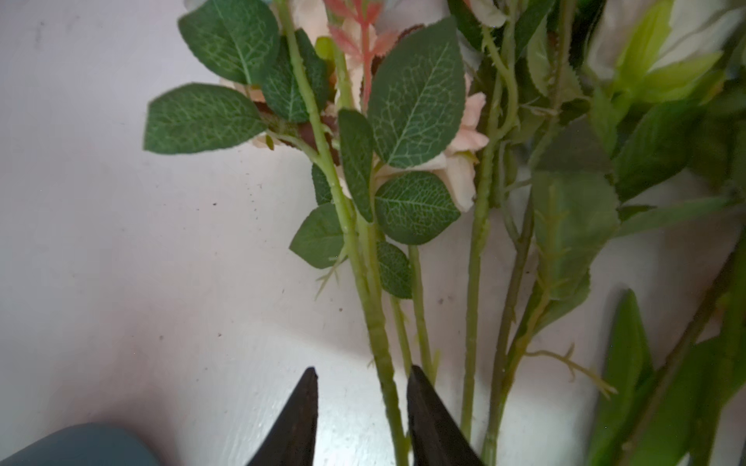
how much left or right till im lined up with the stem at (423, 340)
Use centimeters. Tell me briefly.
About 3.1 cm right.
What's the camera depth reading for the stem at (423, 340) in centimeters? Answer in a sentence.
That's 13.4 cm.
